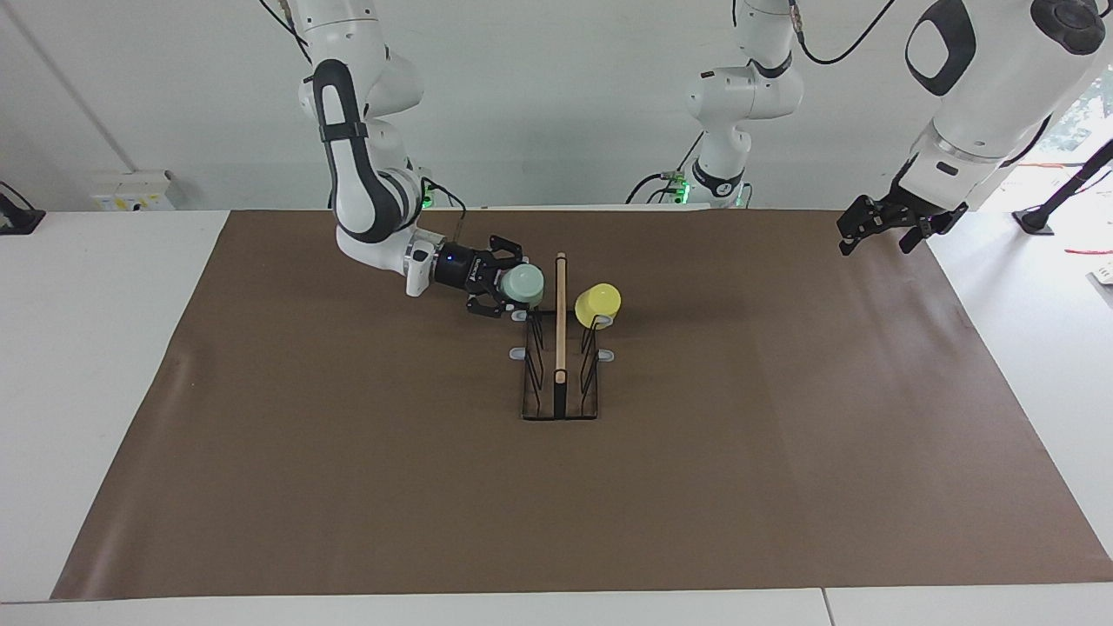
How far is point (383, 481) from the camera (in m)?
0.873
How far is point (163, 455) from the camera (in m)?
0.887
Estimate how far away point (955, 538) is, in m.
0.838
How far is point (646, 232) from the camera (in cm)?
121.1
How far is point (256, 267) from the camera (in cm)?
112.9
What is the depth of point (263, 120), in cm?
172.2
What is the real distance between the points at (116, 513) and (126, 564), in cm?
9.0
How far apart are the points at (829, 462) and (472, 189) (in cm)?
153.0
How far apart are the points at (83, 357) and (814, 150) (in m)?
2.140
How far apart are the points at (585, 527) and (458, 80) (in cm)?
137.4
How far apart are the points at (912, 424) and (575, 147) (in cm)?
132.8
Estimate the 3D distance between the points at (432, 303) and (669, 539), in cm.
62.0
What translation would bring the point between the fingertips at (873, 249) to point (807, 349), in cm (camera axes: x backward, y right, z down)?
-25.0, 2.1, 16.2
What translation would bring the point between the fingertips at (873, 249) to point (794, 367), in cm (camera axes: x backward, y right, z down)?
-22.9, -1.3, 19.6
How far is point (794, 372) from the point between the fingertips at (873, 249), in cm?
30.2
